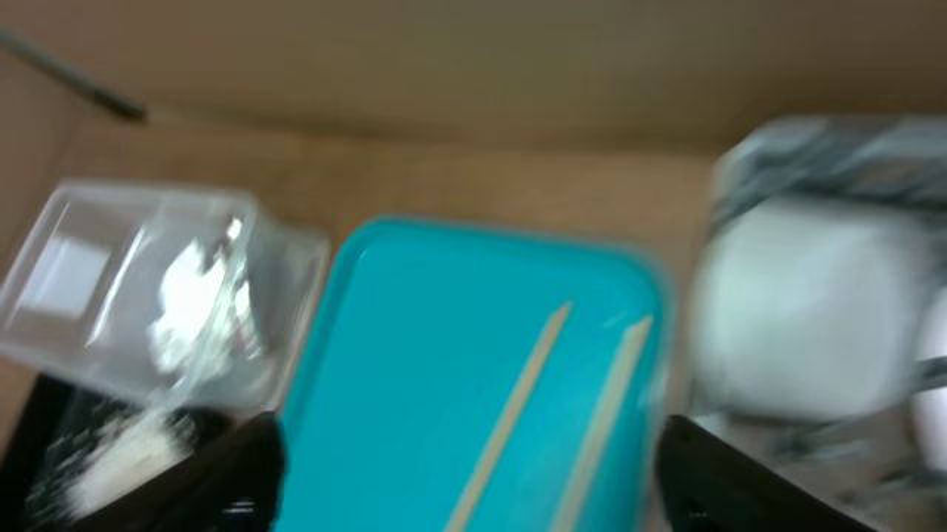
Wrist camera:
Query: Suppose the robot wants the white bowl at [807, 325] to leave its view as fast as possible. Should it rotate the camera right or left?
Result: left
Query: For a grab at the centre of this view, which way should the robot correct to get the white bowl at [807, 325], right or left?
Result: right
